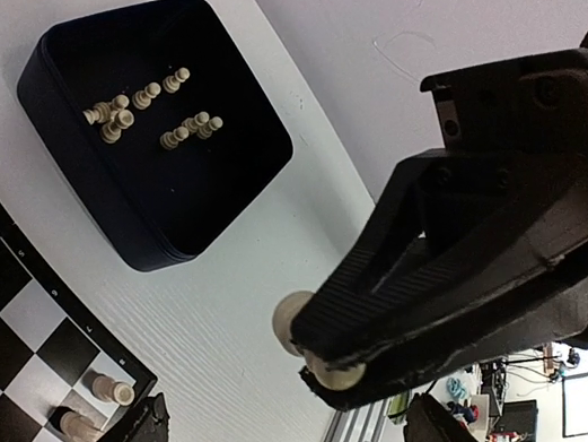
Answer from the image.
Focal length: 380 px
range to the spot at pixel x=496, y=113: 10.1 centimetres.
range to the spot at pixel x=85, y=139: 20.4 centimetres.
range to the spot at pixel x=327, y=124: 55.9 centimetres.
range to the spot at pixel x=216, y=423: 28.5 centimetres.
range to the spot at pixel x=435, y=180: 11.4 centimetres.
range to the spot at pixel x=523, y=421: 347.4 centimetres.
